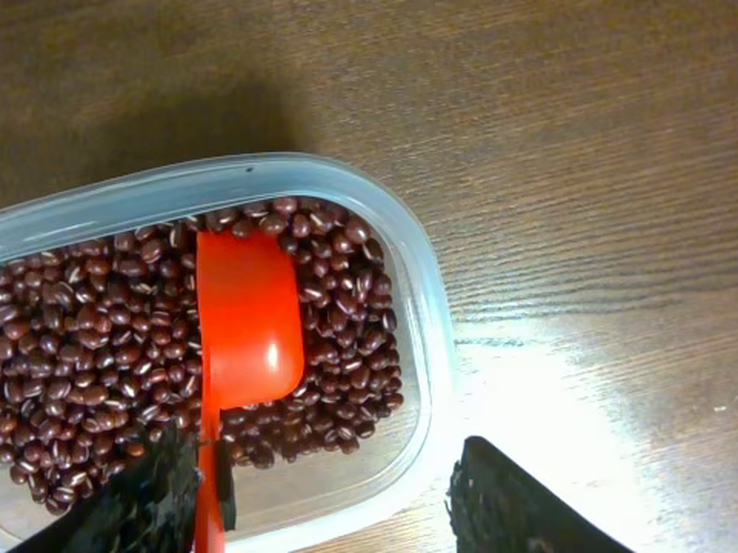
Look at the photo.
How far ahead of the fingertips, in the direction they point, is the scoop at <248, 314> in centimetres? 5.4 cm.
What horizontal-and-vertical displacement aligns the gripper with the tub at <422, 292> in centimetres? 2.4 cm to the right and 1.1 cm up.
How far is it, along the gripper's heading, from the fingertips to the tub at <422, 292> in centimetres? 4.9 cm.
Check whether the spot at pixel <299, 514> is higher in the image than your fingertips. No.
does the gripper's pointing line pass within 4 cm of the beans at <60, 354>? No.
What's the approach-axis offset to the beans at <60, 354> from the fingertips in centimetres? 5.7 cm.
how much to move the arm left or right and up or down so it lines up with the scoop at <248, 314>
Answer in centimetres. 2.4 cm to the left and 0.1 cm up.
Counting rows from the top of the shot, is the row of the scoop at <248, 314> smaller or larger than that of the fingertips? Smaller.
